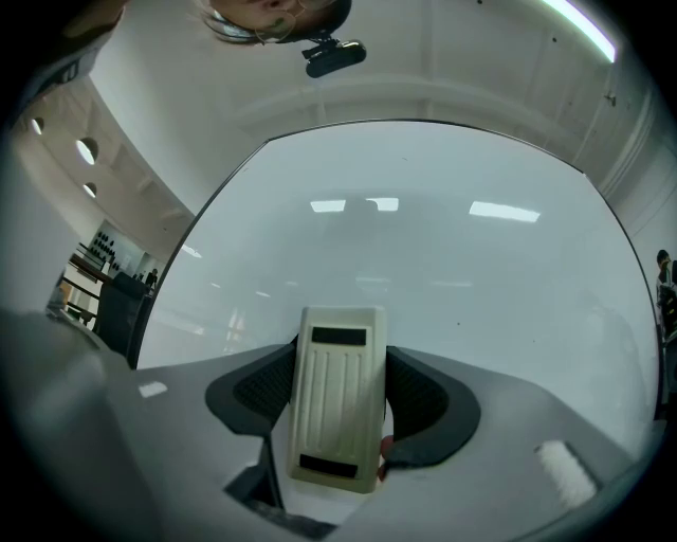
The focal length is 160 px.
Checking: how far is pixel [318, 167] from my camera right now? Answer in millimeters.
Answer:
283 mm
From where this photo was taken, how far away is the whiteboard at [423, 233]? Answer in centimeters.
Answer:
16.7 cm
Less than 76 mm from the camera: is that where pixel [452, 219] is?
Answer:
nope
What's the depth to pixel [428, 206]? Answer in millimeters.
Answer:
183 mm
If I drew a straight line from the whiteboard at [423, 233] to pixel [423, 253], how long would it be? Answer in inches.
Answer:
1.1 in
